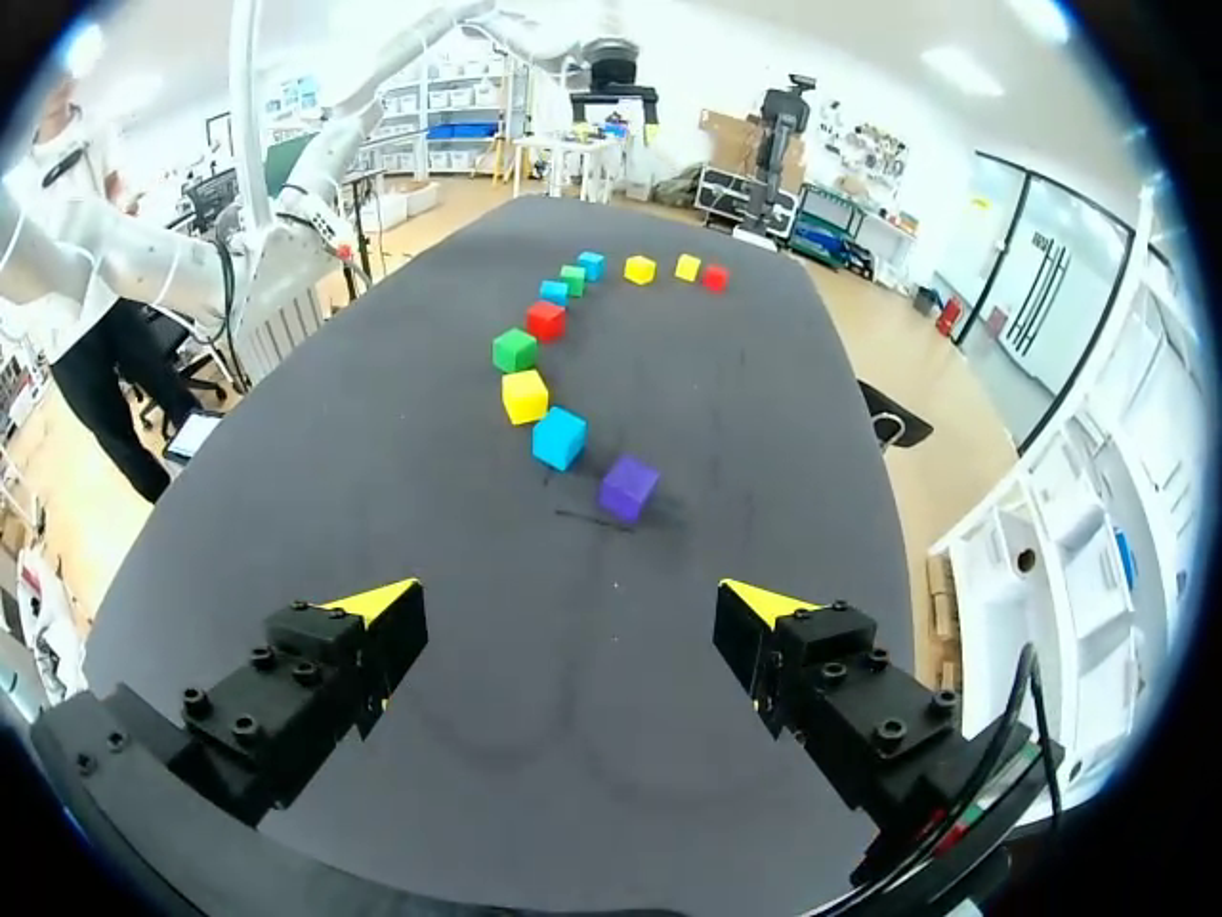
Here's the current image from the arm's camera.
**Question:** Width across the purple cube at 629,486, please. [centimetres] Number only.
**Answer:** 3.3

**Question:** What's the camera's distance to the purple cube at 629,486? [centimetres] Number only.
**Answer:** 26.9

